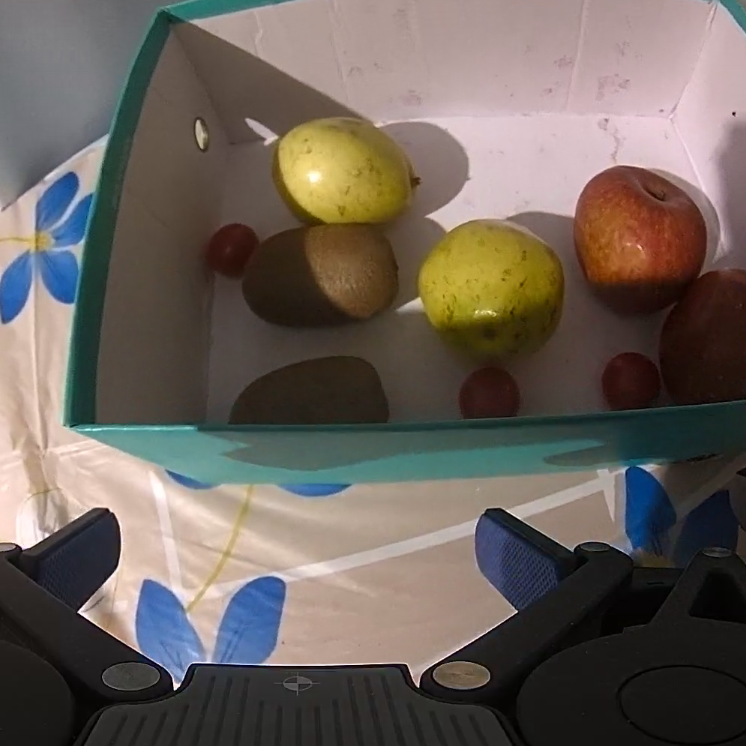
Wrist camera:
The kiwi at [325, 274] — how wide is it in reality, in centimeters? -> around 4.4 centimeters
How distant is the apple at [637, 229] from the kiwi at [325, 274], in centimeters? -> around 13.4 centimeters
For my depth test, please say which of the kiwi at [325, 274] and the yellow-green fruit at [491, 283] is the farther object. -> the kiwi
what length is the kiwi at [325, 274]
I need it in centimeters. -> around 6.9 centimeters
